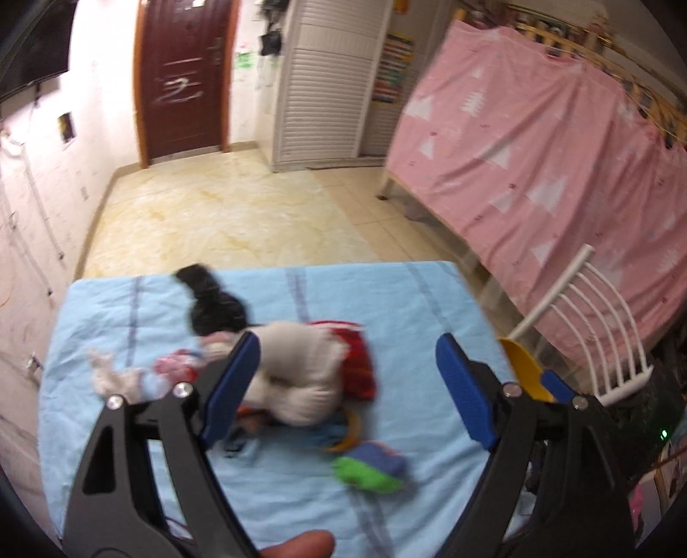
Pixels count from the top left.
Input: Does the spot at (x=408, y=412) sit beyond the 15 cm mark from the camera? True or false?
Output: true
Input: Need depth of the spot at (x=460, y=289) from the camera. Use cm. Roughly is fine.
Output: 36 cm
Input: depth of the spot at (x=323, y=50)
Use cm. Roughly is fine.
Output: 139 cm
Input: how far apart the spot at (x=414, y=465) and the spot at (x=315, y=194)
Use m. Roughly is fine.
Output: 1.86 m
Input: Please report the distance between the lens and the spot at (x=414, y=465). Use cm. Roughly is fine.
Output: 19 cm
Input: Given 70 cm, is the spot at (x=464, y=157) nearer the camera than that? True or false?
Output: false
